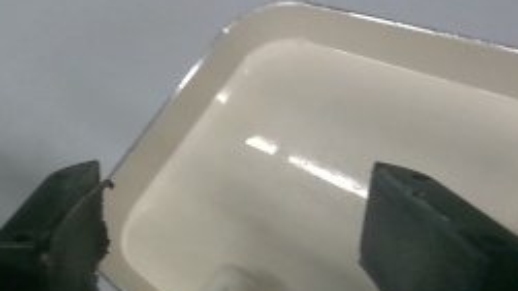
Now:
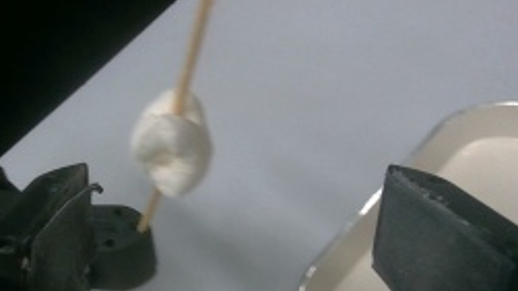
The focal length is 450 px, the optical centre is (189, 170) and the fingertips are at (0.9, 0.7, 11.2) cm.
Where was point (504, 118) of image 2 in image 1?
[279, 19]
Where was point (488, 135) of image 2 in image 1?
[267, 38]
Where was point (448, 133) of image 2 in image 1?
[232, 40]
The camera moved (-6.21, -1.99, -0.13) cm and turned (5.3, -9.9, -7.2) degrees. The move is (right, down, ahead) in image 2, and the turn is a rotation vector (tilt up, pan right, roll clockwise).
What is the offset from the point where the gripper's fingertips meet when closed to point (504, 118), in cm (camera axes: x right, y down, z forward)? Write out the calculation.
In image 1: (279, 19)
Lens distortion: small
With the camera's turn undone = (279, 19) rotated by (-5.3, 9.9, 7.2) degrees = (377, 75)
Shift in x = 377 - 504 = -127 px
Pixels from centre = 377 - 189 = 188 px
Depth = (focal length * move right - pixels from centre * move ahead) / shift = (450 * (-6.21) - 188 * (-0.13)) / (-127) = (-2794.5 - (-24.44)) / (-127) = -2770.06 / (-127) = 21.8 cm
Right of the camera: about 15.4 cm
Down from the camera: about -2.6 cm
From the fingertips = (right, down, depth) - fingertips = (15.4, -2.6, 21.8) - (0.9, 0.7, 11.2) = (14.5, -3.3, 10.6) cm
Between the fingers? no
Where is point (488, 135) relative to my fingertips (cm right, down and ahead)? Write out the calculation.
In image 1: (267, 38)
Lens distortion: small
With the camera's turn undone = (267, 38) rotated by (-5.3, 9.9, 7.2) degrees = (362, 93)
Shift in x = 362 - 488 = -126 px
Pixels from centre = 362 - 189 = 173 px
Depth = (focal length * move right - pixels from centre * move ahead) / shift = (450 * (-6.21) - 173 * (-0.13)) / (-126) = (-2794.5 - (-22.49)) / (-126) = -2772.01 / (-126) = 22.0 cm
Right of the camera: about 14.8 cm
Down from the camera: about -1.8 cm
From the fingertips = (right, down, depth) - fingertips = (14.8, -1.8, 22.0) - (0.9, 0.7, 11.2) = (13.9, -2.5, 10.8) cm
Between the fingers? no
